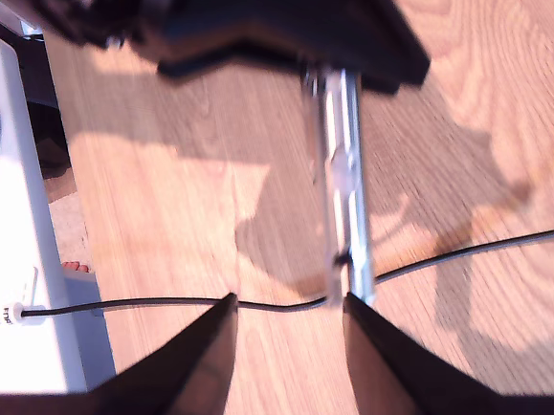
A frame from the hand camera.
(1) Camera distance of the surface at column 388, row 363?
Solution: 3.5 inches
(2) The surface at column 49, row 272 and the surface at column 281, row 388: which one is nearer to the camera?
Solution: the surface at column 281, row 388
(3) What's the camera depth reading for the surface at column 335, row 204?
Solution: 5.4 inches
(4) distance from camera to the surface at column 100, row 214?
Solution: 12.9 inches
